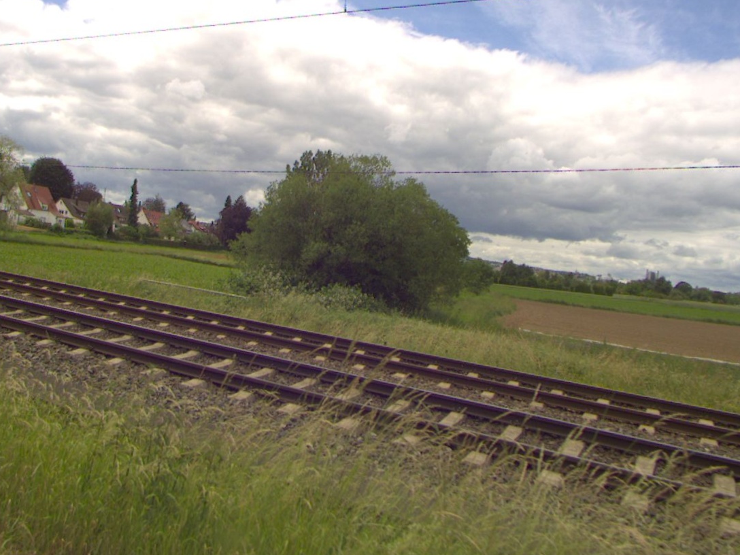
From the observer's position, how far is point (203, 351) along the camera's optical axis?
9.57 metres

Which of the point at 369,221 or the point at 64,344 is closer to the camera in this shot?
the point at 64,344

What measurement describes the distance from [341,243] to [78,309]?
24198 millimetres

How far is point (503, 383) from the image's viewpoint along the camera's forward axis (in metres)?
11.0

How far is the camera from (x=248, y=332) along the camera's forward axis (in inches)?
450

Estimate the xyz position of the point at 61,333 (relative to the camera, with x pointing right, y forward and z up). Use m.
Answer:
(-4.24, 8.82, -0.74)

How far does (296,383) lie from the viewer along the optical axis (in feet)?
28.2

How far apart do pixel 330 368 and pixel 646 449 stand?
4176mm

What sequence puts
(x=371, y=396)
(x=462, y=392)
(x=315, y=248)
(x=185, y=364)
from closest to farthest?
(x=185, y=364) → (x=371, y=396) → (x=462, y=392) → (x=315, y=248)

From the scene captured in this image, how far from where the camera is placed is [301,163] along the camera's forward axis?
4426cm

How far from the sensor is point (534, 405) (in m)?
9.24

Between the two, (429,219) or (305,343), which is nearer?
(305,343)

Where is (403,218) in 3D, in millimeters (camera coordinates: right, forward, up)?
(1581, 33213, 2776)

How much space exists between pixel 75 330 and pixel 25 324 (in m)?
1.24

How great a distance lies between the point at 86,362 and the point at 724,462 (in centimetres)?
693

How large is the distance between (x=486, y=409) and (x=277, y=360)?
2.86 meters

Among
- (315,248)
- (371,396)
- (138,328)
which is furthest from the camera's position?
(315,248)

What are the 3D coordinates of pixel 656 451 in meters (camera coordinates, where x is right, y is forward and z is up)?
(2.89, 7.29, -1.70)

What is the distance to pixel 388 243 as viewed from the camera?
119 ft

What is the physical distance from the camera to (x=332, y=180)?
121ft

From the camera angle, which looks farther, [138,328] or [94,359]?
[138,328]

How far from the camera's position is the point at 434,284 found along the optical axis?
120 ft

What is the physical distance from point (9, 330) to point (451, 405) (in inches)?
250
